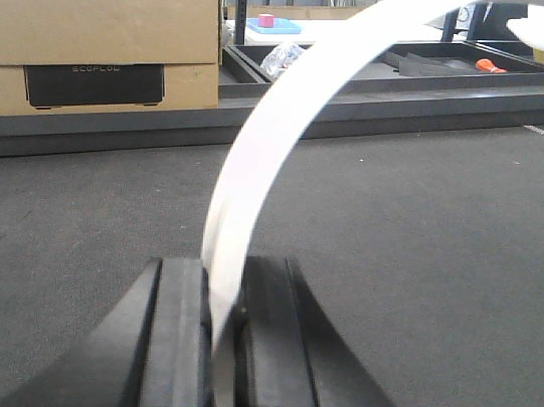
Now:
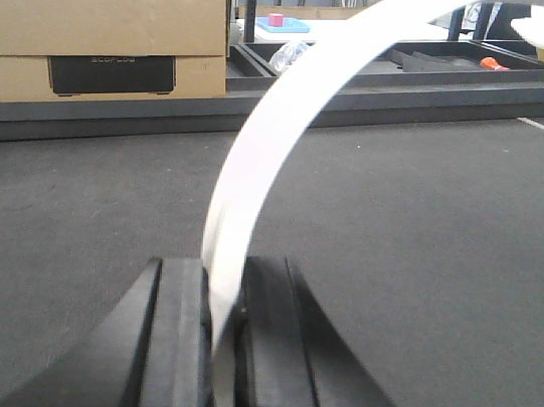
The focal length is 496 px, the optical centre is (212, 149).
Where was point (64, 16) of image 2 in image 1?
[42, 22]
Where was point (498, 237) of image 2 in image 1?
[520, 265]
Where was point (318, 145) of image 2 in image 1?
[316, 158]
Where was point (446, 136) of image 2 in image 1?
[452, 147]
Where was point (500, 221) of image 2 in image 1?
[519, 246]
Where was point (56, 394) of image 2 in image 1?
on the gripper
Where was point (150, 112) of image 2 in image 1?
[137, 124]
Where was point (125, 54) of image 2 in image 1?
[109, 63]
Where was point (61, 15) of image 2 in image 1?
[38, 21]
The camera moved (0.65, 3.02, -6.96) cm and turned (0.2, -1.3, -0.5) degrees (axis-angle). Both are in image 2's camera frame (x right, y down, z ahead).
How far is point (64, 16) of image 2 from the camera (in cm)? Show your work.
Same point in image 1: (42, 22)
Lens distortion: small
Corrected for the turn = (42, 22) rotated by (-0.2, 1.3, 0.5) degrees = (56, 23)
Parallax in x = 56 - 64 = -8 px, too small to triangulate
Estimated depth: about 90.3 cm
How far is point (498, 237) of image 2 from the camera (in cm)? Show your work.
Same point in image 1: (520, 265)
Lens distortion: small
Corrected for the turn = (520, 265) rotated by (-0.2, 1.3, 0.5) degrees = (535, 271)
Parallax in x = 535 - 498 = 37 px
Pixels from centre = 535 - 212 = 323 px
Depth = (focal length * move right - pixels from centre * move ahead) / parallax = (496 * 0.65 - 323 * (-6.96)) / 37 = (322.4 - (-2248.08)) / 37 = 2570.48 / 37 = 69.5 cm
